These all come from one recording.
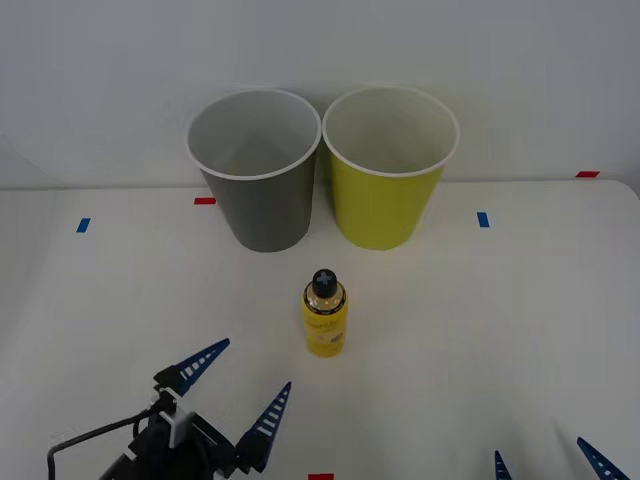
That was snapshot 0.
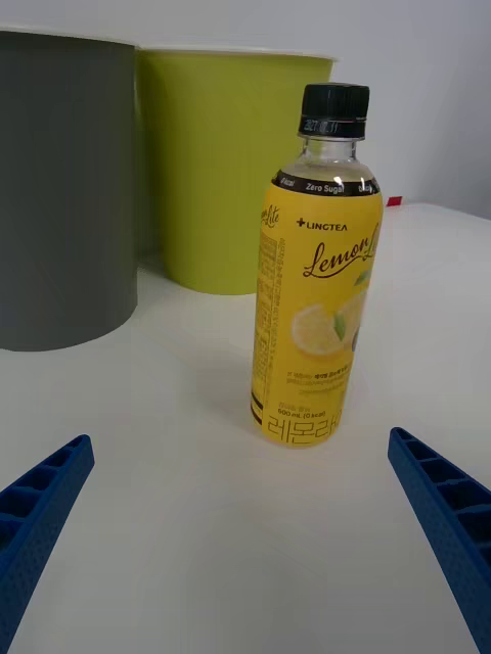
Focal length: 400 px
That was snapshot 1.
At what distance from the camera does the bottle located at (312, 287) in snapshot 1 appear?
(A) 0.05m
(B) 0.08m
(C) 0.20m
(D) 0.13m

C

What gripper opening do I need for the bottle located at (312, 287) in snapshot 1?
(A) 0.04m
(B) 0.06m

B

